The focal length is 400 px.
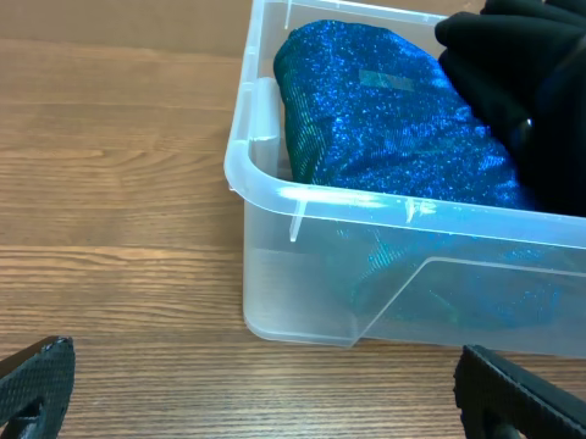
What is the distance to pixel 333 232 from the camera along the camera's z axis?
17.0 centimetres

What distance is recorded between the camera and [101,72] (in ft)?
1.56

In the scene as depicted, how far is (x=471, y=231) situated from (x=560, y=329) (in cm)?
13.6

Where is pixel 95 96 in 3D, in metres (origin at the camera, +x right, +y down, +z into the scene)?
(-0.224, -0.139, 0.433)

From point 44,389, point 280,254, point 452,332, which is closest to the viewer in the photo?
point 44,389

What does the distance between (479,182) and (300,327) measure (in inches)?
5.25

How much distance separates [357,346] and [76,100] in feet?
1.27

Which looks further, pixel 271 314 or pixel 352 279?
pixel 271 314

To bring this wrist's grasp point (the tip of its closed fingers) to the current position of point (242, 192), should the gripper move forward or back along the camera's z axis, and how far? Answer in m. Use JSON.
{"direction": "forward", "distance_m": 0.060}

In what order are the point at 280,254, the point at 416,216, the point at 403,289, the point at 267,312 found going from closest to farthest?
the point at 416,216 → the point at 280,254 → the point at 403,289 → the point at 267,312

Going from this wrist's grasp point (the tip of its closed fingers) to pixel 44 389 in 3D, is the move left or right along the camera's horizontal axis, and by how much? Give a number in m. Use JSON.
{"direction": "left", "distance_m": 0.045}

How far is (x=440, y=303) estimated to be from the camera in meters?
0.22

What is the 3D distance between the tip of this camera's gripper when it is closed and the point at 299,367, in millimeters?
160

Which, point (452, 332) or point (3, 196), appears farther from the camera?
point (3, 196)

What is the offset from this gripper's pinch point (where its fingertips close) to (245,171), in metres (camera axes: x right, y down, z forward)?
(-0.011, -0.053, 0.062)

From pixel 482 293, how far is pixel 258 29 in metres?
0.23

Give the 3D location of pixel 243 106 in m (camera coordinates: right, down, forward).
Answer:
(-0.025, -0.057, 0.201)

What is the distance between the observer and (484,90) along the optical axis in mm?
283

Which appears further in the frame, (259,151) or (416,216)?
(259,151)

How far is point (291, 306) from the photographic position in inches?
8.60

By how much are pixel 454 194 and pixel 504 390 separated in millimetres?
160

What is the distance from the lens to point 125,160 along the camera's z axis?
0.36 m

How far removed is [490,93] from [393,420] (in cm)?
22.0

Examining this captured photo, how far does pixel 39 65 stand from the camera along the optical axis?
46.7 cm

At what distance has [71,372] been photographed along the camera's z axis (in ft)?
0.31

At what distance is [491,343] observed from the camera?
0.27m

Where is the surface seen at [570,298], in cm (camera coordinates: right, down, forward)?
(14.3, 4.1, 21.4)
